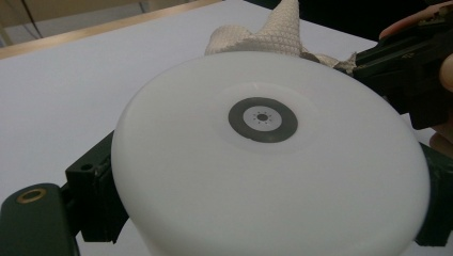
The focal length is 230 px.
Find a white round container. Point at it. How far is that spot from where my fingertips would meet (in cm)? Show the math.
Where the fingertips would meet: pixel (247, 132), depth: about 11.2 cm
White round container: pixel (267, 160), depth: about 5.9 cm
Ahead = object depth - fingertip depth = 5.9 - 11.2 = -5.3 cm
Right of the fingertips: about 0.1 cm
Down from the fingertips: about 0.6 cm
Straight-line distance = sqrt(ahead^2 + right^2 + down^2) = sqrt((-5.3)^2 + 0.1^2 + 0.6^2) = 5.3 cm
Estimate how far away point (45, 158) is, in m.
0.201
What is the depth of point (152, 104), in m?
0.072
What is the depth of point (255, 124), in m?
0.068
